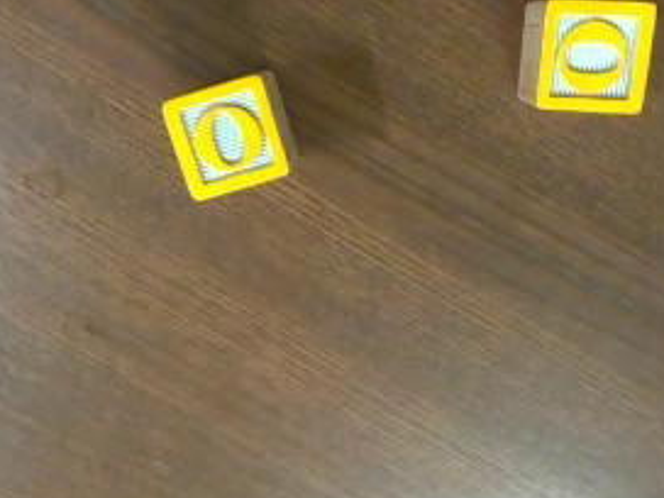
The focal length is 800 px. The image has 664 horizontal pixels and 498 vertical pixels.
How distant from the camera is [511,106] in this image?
255mm

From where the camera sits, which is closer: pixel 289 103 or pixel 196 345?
pixel 289 103

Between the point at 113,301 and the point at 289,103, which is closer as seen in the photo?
the point at 289,103

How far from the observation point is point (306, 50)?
0.832 ft

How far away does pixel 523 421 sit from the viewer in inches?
11.16

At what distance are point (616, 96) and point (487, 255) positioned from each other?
0.228 feet

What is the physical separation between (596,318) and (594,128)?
65 millimetres

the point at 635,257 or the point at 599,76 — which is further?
the point at 635,257

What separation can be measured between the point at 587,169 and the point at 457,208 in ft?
0.14

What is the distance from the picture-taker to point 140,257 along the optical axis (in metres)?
0.28

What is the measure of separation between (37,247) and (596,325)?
0.640ft

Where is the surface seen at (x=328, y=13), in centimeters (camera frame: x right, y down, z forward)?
(-0.1, -7.4, 25.0)

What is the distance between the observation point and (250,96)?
228mm

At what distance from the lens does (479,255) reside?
268 millimetres

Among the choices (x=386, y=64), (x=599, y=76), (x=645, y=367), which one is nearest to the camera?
(x=599, y=76)

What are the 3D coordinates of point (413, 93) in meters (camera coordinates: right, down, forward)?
(0.026, -0.050, 0.255)

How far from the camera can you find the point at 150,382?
0.941ft

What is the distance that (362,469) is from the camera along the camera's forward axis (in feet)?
0.96

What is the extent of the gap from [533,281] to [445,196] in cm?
4.3

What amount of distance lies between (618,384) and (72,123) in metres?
0.21

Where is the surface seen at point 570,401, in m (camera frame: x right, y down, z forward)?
(0.085, 0.054, 0.280)

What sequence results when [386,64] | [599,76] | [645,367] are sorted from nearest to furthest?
1. [599,76]
2. [386,64]
3. [645,367]

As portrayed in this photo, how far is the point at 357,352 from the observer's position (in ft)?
0.92
